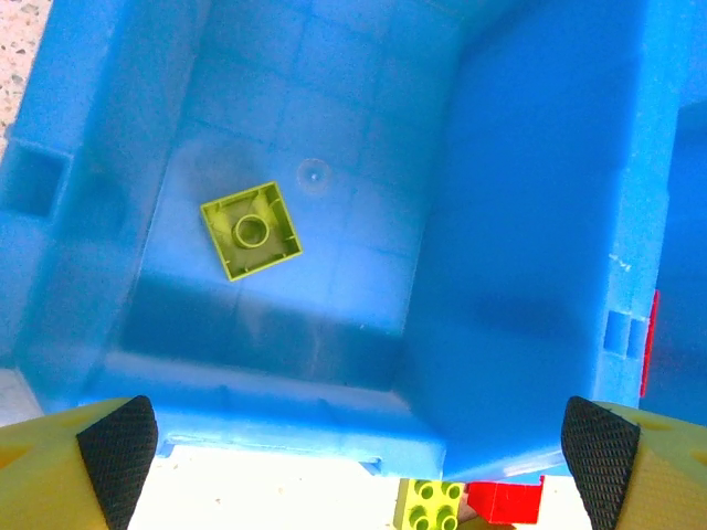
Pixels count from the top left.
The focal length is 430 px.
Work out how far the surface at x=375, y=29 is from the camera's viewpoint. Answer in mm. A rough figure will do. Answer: 217 millimeters.
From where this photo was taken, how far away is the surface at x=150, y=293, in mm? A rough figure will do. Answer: 178 millimeters.
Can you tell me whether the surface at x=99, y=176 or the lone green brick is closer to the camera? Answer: The surface at x=99, y=176.
